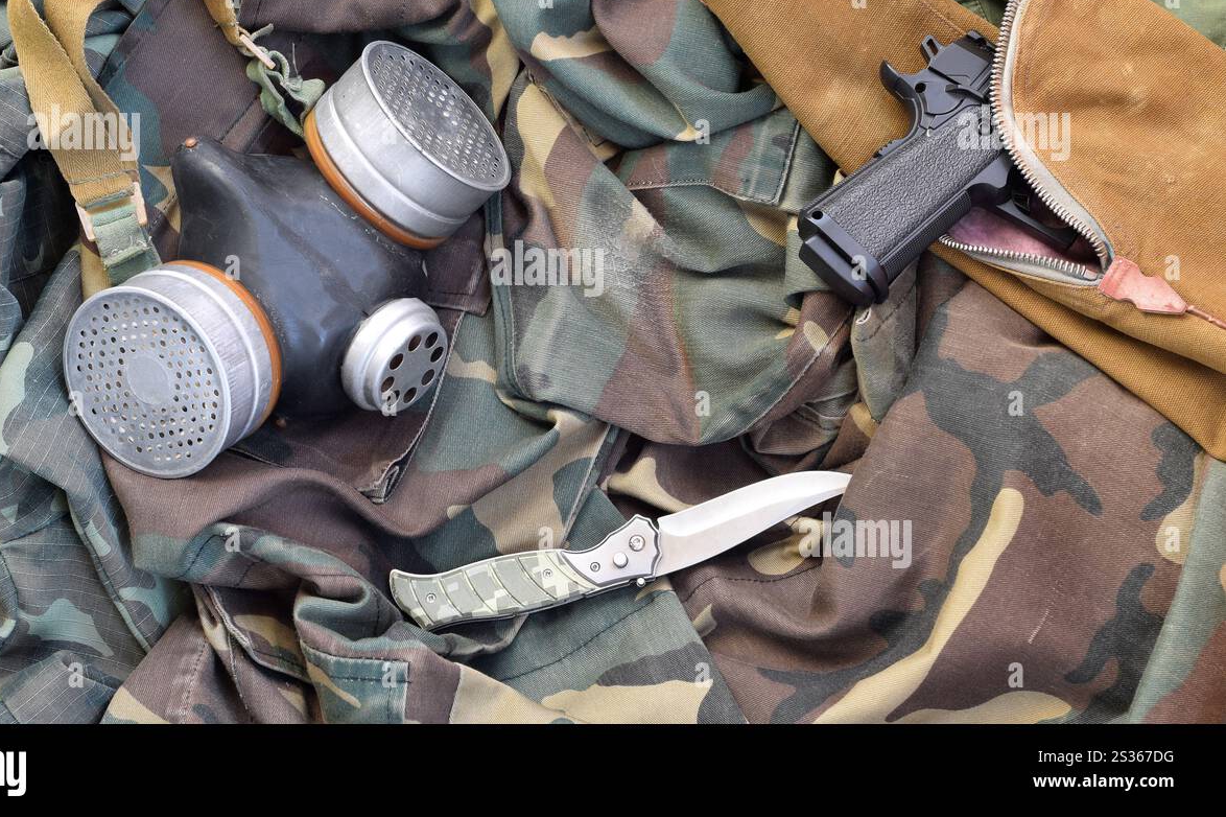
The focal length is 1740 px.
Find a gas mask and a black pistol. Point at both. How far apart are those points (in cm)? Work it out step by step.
Gas mask: at (292, 274), depth ≈ 81.4 cm
Black pistol: at (919, 178), depth ≈ 80.9 cm
Offset in the image plane ≈ 29.5 cm
Depth offset = 81.4 - 80.9 = 0.5 cm
Straight-line distance = √(offset in the image plane² + depth offset²) = √(29.5² + 0.5²) = 29.5 cm
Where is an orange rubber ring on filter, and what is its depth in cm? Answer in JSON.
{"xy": [258, 319], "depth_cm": 79.3}
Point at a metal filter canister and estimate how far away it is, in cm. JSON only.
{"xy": [171, 369], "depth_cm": 77.5}
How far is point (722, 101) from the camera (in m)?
0.858
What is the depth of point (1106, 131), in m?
0.812
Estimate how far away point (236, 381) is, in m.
0.777
